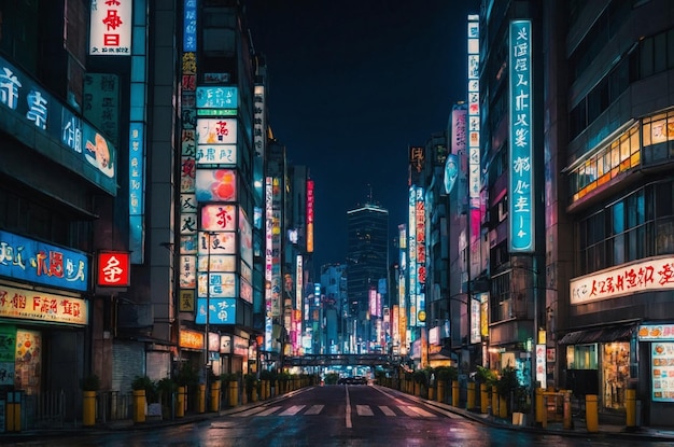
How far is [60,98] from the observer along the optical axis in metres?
32.3

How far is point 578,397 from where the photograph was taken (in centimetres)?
4403

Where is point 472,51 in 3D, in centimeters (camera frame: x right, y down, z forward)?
(1095, -1396, 7362)

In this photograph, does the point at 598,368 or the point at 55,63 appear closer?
the point at 55,63

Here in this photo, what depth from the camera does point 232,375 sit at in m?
51.6

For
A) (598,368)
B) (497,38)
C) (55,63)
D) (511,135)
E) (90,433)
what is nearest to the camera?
(90,433)

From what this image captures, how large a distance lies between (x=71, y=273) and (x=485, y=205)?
138 feet

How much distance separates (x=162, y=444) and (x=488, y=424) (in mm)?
15529

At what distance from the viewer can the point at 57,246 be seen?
107 ft

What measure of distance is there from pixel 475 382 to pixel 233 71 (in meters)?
36.9

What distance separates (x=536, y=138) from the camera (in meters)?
52.6

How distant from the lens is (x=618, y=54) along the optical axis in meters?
39.6

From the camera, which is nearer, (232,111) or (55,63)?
(55,63)

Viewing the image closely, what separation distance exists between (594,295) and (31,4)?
27.5m

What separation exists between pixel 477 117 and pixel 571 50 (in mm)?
24571

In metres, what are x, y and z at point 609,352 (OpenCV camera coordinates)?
(12.32, 5.83, 41.03)

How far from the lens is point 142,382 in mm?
33938

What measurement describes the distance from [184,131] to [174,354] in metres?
13.5

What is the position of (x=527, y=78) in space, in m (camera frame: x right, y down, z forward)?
(10.23, -7.82, 48.91)

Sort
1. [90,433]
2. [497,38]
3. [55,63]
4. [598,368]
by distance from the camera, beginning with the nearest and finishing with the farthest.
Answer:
[90,433]
[55,63]
[598,368]
[497,38]

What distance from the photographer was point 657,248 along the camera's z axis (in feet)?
117

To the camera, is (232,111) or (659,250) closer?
(659,250)

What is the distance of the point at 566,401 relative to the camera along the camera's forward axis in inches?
1283
